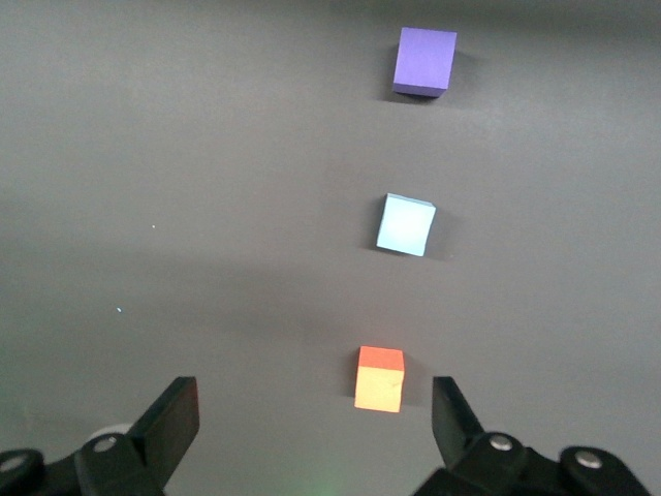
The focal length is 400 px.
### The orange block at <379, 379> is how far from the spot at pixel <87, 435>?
Roughly 0.525m.

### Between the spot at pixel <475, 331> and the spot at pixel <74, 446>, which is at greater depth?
That's the spot at pixel <74, 446>.

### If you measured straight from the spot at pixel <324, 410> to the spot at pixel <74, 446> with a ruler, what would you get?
0.450m

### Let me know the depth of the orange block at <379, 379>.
Depth: 0.531m.

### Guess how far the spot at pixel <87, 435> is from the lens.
It's about 0.678m away.

